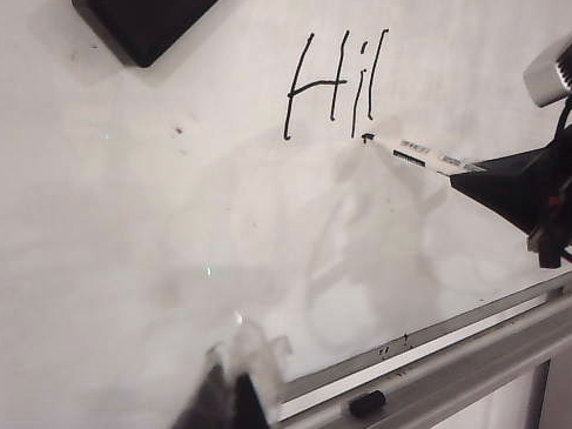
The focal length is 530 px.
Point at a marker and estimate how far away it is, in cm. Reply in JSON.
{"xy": [404, 149], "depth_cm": 44.0}
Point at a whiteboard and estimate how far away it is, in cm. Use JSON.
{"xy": [96, 210], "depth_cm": 32.5}
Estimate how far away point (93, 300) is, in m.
0.34
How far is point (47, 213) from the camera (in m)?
0.31
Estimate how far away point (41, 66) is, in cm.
28.8
